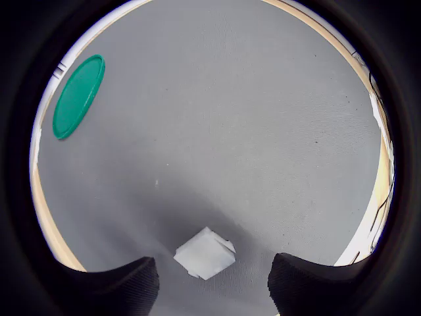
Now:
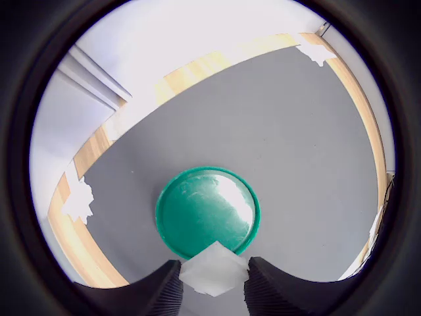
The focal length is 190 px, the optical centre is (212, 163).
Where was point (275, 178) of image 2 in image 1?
[121, 42]
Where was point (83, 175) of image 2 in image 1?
[40, 125]
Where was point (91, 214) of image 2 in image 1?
[38, 149]
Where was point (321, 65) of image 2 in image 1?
out of view
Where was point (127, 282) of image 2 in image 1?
[49, 211]
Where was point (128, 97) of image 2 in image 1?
[64, 68]
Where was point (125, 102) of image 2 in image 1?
[63, 71]
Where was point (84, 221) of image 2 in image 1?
[37, 161]
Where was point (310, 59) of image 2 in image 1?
out of view
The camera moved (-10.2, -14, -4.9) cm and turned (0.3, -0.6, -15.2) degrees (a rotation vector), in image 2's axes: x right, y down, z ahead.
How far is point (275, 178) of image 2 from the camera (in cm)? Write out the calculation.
In image 1: (121, 42)
Lens distortion: too large to triangulate
Depth ≈ 15.0 cm
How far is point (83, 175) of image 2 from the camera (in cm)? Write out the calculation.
In image 1: (40, 125)
Lens distortion: too large to triangulate
Depth ≈ 15.0 cm
